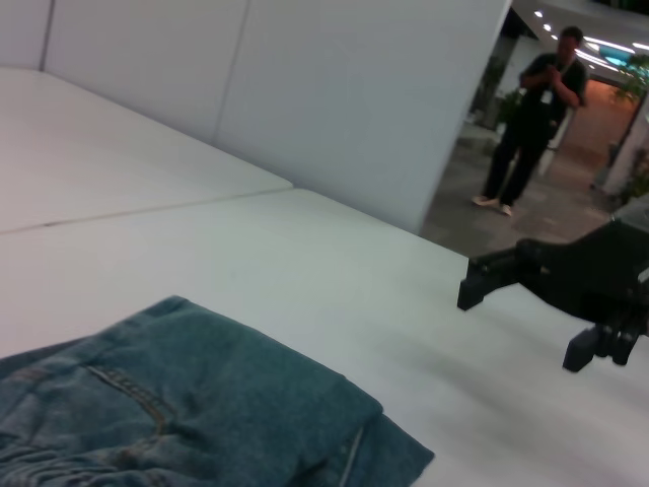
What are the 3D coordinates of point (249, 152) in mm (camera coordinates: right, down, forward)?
(-116, -161, 1057)

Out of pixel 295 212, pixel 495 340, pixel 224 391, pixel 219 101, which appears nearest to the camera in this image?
pixel 224 391

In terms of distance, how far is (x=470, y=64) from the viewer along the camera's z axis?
0.881 meters

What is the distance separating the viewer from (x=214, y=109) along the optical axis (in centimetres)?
107.5

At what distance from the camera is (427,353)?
1.785 feet

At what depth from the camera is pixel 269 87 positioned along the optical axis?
102.5 cm

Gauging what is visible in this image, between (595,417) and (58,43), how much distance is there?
111.9cm

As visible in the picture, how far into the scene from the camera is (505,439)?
1.478 feet

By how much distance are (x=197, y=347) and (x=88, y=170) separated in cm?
39.3

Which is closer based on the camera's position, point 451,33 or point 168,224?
point 168,224

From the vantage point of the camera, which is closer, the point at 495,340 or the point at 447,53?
the point at 495,340

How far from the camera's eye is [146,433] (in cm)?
33.6

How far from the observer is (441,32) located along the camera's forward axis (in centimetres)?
89.2

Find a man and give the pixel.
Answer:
(532, 112)

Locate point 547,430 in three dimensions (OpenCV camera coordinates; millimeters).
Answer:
(176, 142, 480)

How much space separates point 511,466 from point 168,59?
91.7 cm

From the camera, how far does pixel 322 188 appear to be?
1004mm

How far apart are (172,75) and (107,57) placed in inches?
5.73
